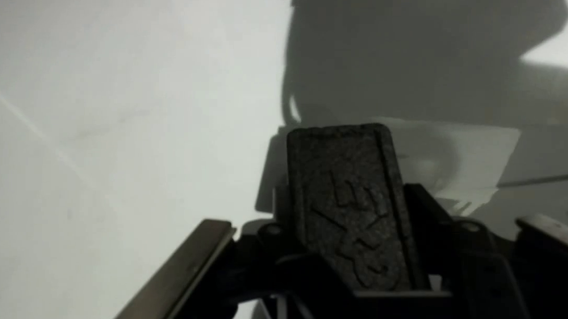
[request] distance from the duster at pixel (347, 203) to point (481, 268) (centimetres)?
[reply] approx 6.4 centimeters
[request] How far do you reckon point (373, 158) is from point (189, 220) (centimetres)?
[reply] Estimated: 11.2 centimeters.
[request] What is the distance between the camera and the duster at pixel (347, 203) (centimetres)?
[reply] I'd say 15.5 centimeters.
[request] 23 centimeters — is point (373, 158) closer than that to the camera?
[reply] yes
